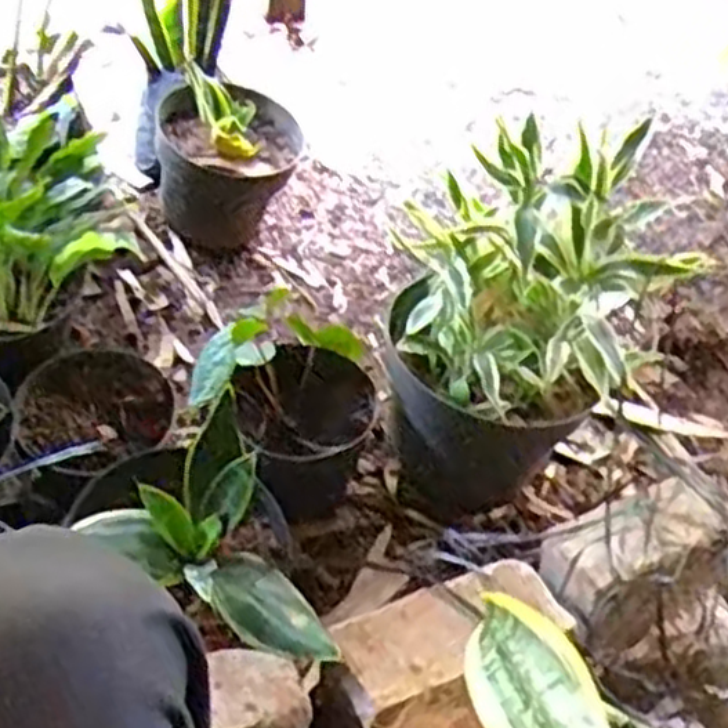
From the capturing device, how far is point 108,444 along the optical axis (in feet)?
3.009

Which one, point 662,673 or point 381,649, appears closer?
point 381,649

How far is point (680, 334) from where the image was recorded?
4.069 feet

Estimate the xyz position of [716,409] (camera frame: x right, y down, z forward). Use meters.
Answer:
(0.417, 0.053, 1.187)

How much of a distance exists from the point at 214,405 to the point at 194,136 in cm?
49.0

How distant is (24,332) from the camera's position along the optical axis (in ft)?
3.198

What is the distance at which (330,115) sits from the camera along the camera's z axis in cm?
148.6

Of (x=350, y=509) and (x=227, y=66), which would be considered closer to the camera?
(x=350, y=509)

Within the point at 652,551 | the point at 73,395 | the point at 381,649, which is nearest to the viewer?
the point at 381,649

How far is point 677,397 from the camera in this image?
1.175 metres

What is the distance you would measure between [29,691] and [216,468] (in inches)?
21.41

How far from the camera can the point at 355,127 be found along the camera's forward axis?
4.829 ft

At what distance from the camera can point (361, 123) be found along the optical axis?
1481mm

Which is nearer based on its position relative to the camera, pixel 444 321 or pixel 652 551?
pixel 652 551

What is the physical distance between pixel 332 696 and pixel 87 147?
1.914 ft

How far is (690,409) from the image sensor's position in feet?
3.826

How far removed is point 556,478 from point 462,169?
1.770 feet

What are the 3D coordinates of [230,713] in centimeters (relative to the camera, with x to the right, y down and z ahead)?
(-9.3, 24.1, 70.3)

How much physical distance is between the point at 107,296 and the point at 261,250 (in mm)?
202

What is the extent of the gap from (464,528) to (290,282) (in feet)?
1.315

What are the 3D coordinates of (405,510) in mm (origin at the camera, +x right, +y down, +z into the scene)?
(41, 144, 993)

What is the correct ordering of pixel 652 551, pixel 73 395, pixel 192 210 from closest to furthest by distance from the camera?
pixel 652 551, pixel 73 395, pixel 192 210

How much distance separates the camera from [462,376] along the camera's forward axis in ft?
3.028
